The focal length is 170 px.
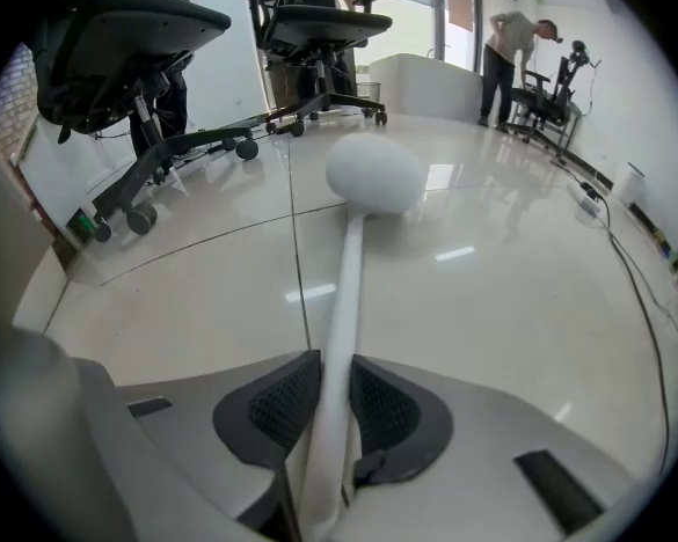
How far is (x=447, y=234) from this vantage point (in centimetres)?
18.2

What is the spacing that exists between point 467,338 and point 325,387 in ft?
0.361

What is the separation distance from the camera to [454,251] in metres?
0.165

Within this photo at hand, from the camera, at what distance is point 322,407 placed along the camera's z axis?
9.4 centimetres

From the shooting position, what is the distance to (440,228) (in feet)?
0.619

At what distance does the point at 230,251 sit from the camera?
0.664ft

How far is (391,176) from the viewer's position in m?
0.139

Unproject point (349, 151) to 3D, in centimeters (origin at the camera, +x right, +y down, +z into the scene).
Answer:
(0.9, -10.6, 13.5)

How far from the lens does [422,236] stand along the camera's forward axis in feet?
0.601

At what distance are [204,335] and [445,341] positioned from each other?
20.7 centimetres

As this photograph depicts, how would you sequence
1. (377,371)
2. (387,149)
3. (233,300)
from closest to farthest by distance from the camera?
(377,371)
(387,149)
(233,300)

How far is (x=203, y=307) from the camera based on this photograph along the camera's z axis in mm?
154

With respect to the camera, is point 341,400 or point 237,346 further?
point 237,346

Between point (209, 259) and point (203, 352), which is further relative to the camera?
point (209, 259)

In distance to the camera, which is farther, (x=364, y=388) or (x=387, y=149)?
(x=387, y=149)

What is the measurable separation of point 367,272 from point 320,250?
5.9cm

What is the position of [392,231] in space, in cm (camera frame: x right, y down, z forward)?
(6.1, -4.6, 19.3)

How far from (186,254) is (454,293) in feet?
1.119

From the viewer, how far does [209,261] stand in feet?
0.645

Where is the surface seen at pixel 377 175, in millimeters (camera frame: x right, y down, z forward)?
(33, -83, 139)

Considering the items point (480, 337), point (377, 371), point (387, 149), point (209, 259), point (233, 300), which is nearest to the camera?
point (377, 371)

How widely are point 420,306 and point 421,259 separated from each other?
0.170 feet

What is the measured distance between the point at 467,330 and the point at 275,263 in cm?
19.1
